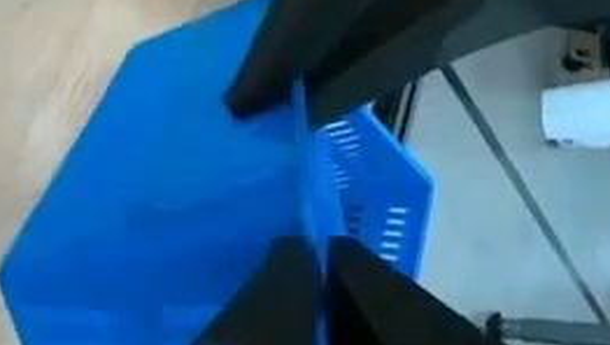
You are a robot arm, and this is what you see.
the spot at pixel [487, 75] observed depth ... 2.83m
the spot at pixel [573, 259] observed depth ... 3.49m
the spot at pixel [459, 217] observed depth ... 2.58m
the spot at pixel [310, 201] observed depth ... 0.12m
